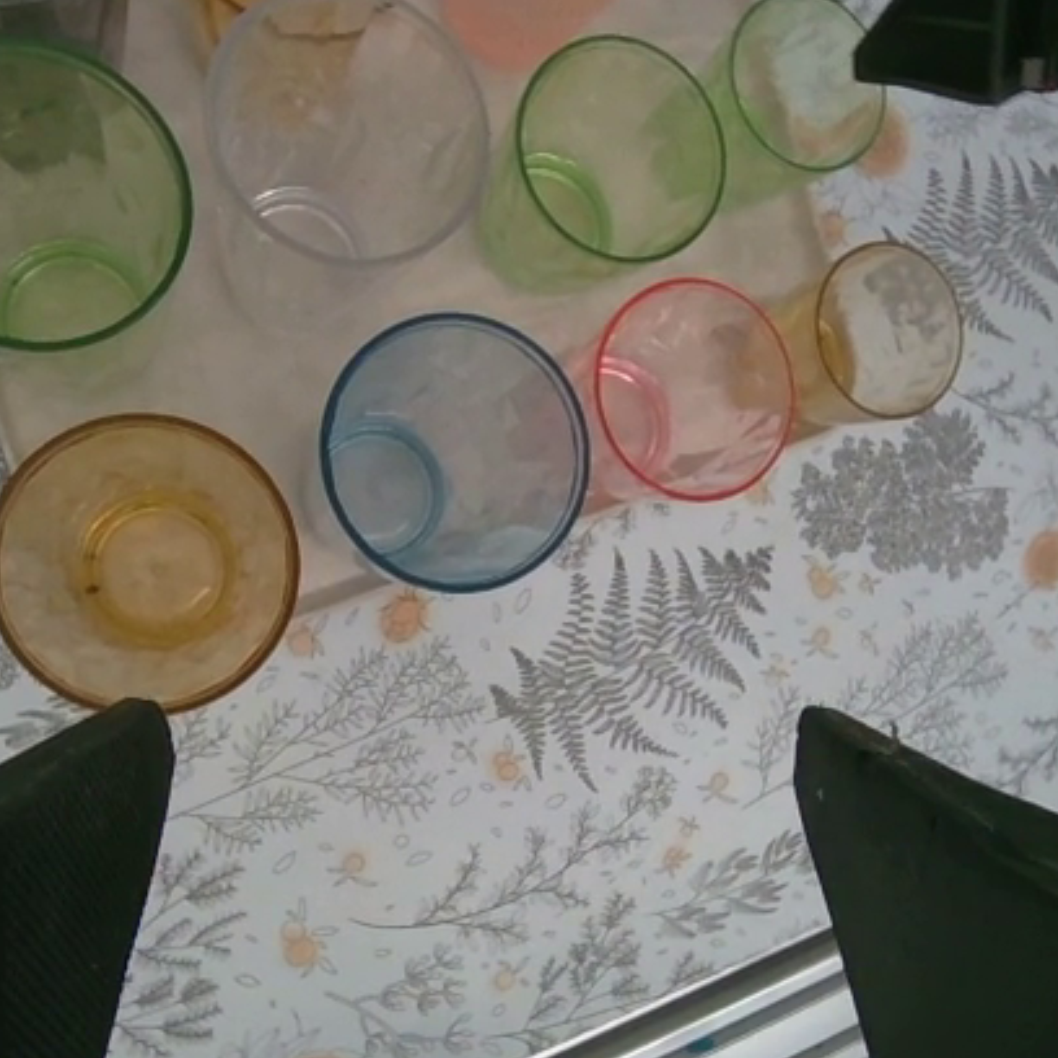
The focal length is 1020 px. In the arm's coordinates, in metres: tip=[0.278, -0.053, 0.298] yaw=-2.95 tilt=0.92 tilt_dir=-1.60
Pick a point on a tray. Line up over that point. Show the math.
Tray: pixel (229, 374)
Spot straight below the gripper: (297, 657)
Error right in the picture ≈ -0.029 m
Error up in the picture ≈ 0.117 m
Picture right, in the arm's axes = (cos(yaw), sin(yaw)) = (cos(-2.95), sin(-2.95)) = (-0.982, -0.190)
Picture up, in the arm's axes = (-sin(yaw), cos(yaw)) = (0.190, -0.982)
Move = error right × picture right + error up × picture up = -0.029 × (-0.982, -0.190) + 0.117 × (0.190, -0.982) = (0.051, -0.109) m
Goal = tip + move = (0.278, -0.053) + (0.051, -0.109) = (0.329, -0.162) m
Distance to move = √(0.051² + (-0.109)²) = 0.120 m
Lined up before the move (within 0.02 m)? 0.120 ≥ 0.02, so no
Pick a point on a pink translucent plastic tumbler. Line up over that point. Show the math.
Pink translucent plastic tumbler: pixel (691, 387)
Spot straight below the gripper: (297, 657)
Error right in the picture ≈ 0.170 m
Error up in the picture ≈ 0.119 m
Picture right, in the arm's axes = (cos(yaw), sin(yaw)) = (cos(-2.95), sin(-2.95)) = (-0.982, -0.190)
Picture up, in the arm's axes = (-sin(yaw), cos(yaw)) = (0.190, -0.982)
Move = error right × picture right + error up × picture up = 0.170 × (-0.982, -0.190) + 0.119 × (0.190, -0.982) = (-0.144, -0.149) m
Goal = tip + move = (0.278, -0.053) + (-0.144, -0.149) = (0.134, -0.202) m
Distance to move = √((-0.144)² + (-0.149)²) = 0.207 m
Lined up before the move (within 0.02 m)? 0.207 ≥ 0.02, so no
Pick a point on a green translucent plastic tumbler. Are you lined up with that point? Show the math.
Green translucent plastic tumbler: pixel (22, 180)
Spot straight below the gripper: (297, 657)
Error right in the picture ≈ -0.099 m
Error up in the picture ≈ 0.162 m
Picture right, in the arm's axes = (cos(yaw), sin(yaw)) = (cos(-2.95), sin(-2.95)) = (-0.982, -0.190)
Picture up, in the arm's axes = (-sin(yaw), cos(yaw)) = (0.190, -0.982)
Move = error right × picture right + error up × picture up = -0.099 × (-0.982, -0.190) + 0.162 × (0.190, -0.982) = (0.128, -0.140) m
Goal = tip + move = (0.278, -0.053) + (0.128, -0.140) = (0.406, -0.193) m
Distance to move = √(0.128² + (-0.140)²) = 0.190 m
Lined up (within 0.02 m)? 0.190 ≥ 0.02, so no
